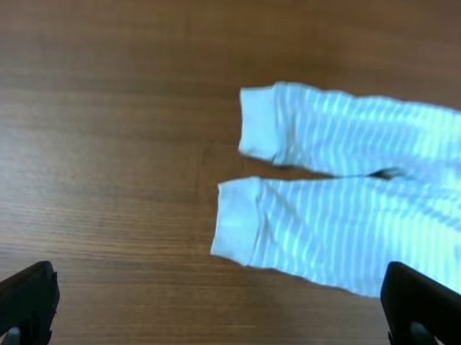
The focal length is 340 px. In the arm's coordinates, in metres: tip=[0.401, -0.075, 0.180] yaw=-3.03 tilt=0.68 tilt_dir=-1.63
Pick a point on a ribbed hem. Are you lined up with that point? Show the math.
Ribbed hem: pixel (237, 227)
Where the gripper would land if lowered vertically: (189, 248)
Gap right in the picture ≈ 0.039 m
Gap up in the picture ≈ 0.018 m
Picture right, in the arm's axes = (cos(yaw), sin(yaw)) = (cos(-3.03), sin(-3.03)) = (-0.994, -0.111)
Picture up, in the arm's axes = (-sin(yaw), cos(yaw)) = (0.111, -0.994)
Move = gap right · picture right + gap up · picture up = 0.039 · (-0.994, -0.111) + 0.018 · (0.111, -0.994) = (-0.037, -0.022) m
Target = tip + move = (0.401, -0.075) + (-0.037, -0.022) = (0.364, -0.097) m
Distance to move = √((-0.037)² + (-0.022)²) = 0.043 m
Lined up (within 0.02 m)? 0.043 ≥ 0.02, so no
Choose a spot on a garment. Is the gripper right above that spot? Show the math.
Garment: pixel (441, 219)
Where the gripper would land if lowered vertically: (189, 248)
Gap right in the picture ≈ 0.239 m
Gap up in the picture ≈ 0.028 m
Picture right, in the arm's axes = (cos(yaw), sin(yaw)) = (cos(-3.03), sin(-3.03)) = (-0.994, -0.111)
Picture up, in the arm's axes = (-sin(yaw), cos(yaw)) = (0.111, -0.994)
Move = gap right · picture right + gap up · picture up = 0.239 · (-0.994, -0.111) + 0.028 · (0.111, -0.994) = (-0.234, -0.054) m
Target = tip + move = (0.401, -0.075) + (-0.234, -0.054) = (0.167, -0.129) m
Distance to move = √((-0.234)² + (-0.054)²) = 0.240 m
Lined up (within 0.02 m)? 0.240 ≥ 0.02, so no
